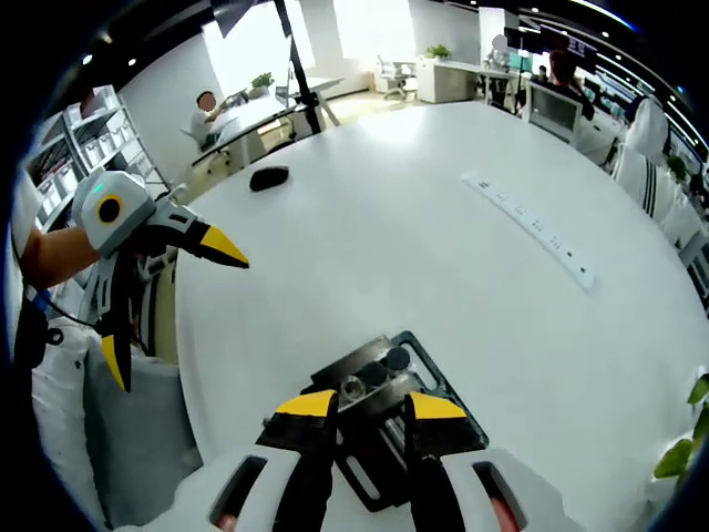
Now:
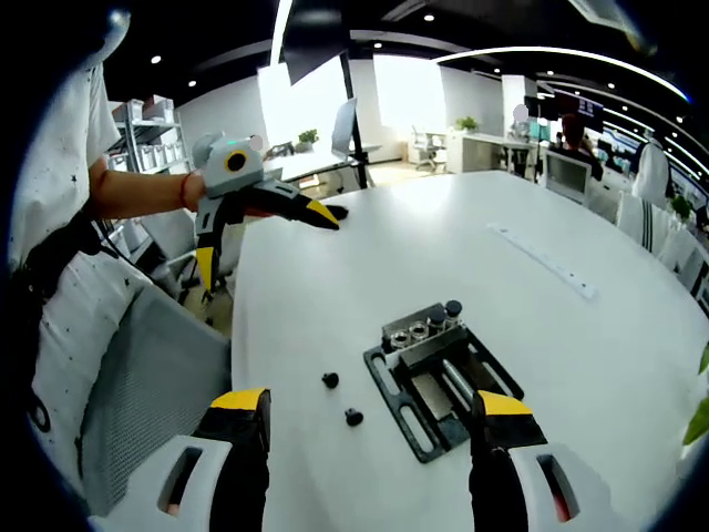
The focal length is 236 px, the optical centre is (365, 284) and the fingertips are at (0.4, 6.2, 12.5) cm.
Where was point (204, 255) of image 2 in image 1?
[107, 346]
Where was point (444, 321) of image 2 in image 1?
[389, 374]
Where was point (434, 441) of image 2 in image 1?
[382, 493]
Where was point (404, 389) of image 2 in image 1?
[350, 443]
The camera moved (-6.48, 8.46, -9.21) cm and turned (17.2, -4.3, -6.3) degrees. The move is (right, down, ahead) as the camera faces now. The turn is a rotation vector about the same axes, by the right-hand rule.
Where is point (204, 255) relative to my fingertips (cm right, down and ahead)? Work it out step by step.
Same point in image 1: (107, 346)
Lens distortion: too large to triangulate
Estimated depth ≈ 19.4 cm
Right of the camera ≈ -16.1 cm
Down from the camera ≈ -2.9 cm
From the fingertips = (right, down, depth) - fingertips = (-16.1, -2.9, 19.4) - (0.4, 6.2, 12.5) = (-16.5, -9.1, 6.9) cm
Would closing now pinch that exact spot? no
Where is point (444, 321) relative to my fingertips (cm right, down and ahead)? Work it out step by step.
Same point in image 1: (389, 374)
Lens distortion: small
Corrected for the turn = (389, 374) rotated by (-17.2, 4.3, 6.3) degrees = (397, 474)
Shift in y = 474 - 321 = 153 px
Pixels from centre = 474 - 284 = 190 px
Depth = (focal length · move down - pixels from centre · move ahead) / shift = (236 · 8.46 - 190 · (-9.21)) / 153 = (1996.56 - (-1749.9)) / 153 = 3746.46 / 153 = 24.5 cm
Right of the camera ≈ 8.6 cm
Down from the camera ≈ 4.1 cm
From the fingertips = (right, down, depth) - fingertips = (8.6, 4.1, 24.5) - (0.4, 6.2, 12.5) = (8.2, -2.1, 12.0) cm
Would closing now pinch that exact spot? no
